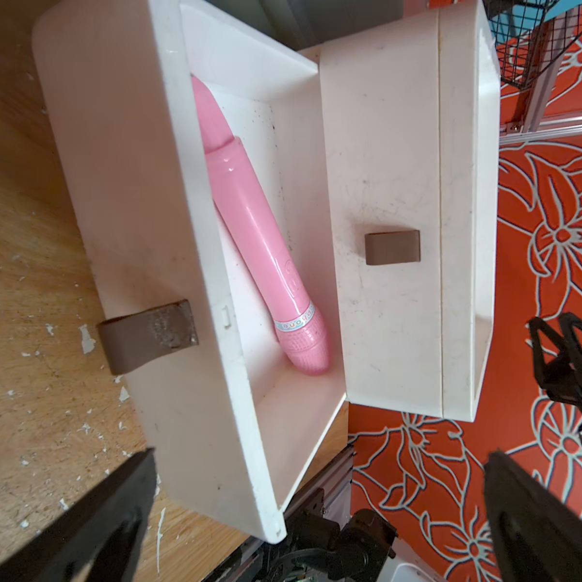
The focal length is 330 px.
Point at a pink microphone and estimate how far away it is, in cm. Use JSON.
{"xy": [263, 241], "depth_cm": 23.2}
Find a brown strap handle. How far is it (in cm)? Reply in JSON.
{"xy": [152, 335], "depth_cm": 13.6}
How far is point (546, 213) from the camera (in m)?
0.731
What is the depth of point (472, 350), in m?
0.236
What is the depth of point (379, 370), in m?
0.263
